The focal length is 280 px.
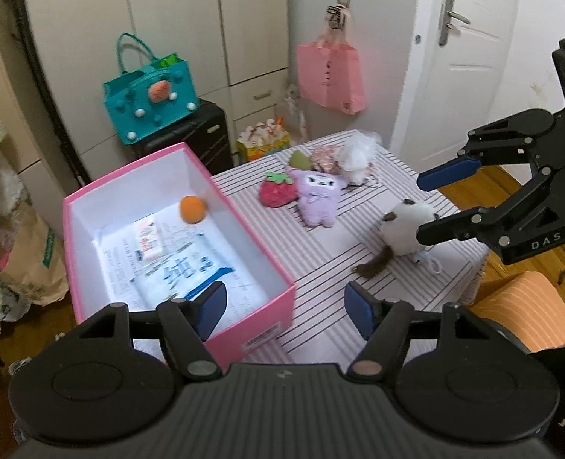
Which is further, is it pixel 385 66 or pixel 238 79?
pixel 238 79

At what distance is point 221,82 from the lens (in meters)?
1.069

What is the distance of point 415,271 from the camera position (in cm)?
36.9

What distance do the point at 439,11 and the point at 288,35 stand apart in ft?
2.387

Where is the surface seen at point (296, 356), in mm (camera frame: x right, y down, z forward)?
(16, 146, 302)

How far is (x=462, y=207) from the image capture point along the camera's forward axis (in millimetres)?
1314

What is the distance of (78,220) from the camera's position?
0.341 metres

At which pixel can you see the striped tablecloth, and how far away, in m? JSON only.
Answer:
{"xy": [317, 253], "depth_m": 0.393}

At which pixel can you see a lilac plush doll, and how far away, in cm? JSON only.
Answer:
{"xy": [319, 200], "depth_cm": 41.2}

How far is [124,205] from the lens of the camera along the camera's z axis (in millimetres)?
387

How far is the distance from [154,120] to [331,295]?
795 mm

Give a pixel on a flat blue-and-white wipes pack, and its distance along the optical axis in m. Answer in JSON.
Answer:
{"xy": [183, 273], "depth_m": 0.347}

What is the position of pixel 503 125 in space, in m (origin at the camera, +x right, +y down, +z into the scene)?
(0.182, -0.084, 0.165)

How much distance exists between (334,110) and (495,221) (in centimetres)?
114.7

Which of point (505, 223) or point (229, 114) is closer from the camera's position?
point (505, 223)

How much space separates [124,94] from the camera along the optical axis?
26.38 inches

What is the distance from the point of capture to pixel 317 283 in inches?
14.25

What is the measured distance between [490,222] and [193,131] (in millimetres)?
936

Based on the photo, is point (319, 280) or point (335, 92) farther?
point (335, 92)

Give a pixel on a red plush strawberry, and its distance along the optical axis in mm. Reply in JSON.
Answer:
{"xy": [276, 190], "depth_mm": 428}

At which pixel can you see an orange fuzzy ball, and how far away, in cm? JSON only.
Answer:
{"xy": [193, 210], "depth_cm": 40.8}

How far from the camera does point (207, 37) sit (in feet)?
2.893

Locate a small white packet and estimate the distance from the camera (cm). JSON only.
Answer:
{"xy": [150, 239], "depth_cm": 37.6}
